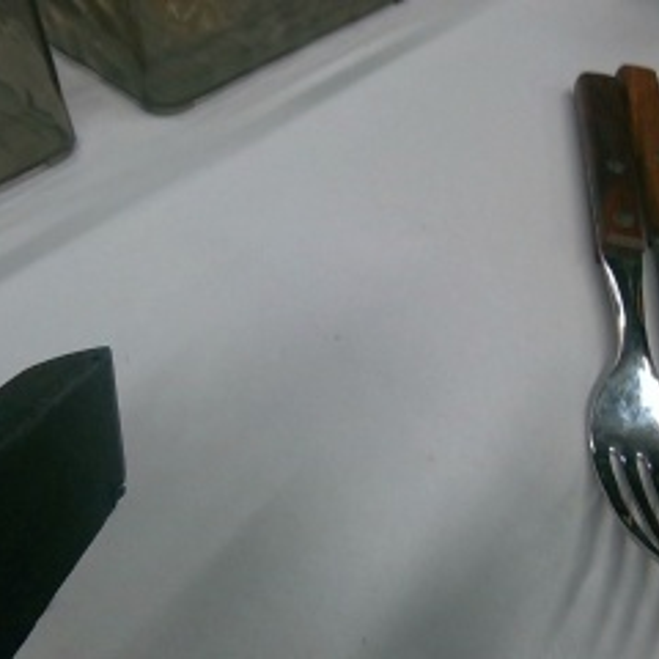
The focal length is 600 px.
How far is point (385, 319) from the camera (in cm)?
16.4
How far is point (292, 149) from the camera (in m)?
0.20
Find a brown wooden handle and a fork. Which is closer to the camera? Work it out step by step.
Brown wooden handle: at (602, 100), depth ≈ 22.3 cm
Fork: at (632, 415), depth ≈ 14.7 cm
Compare the depths: 14.7 < 22.3
Closer: fork
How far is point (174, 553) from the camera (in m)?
0.12
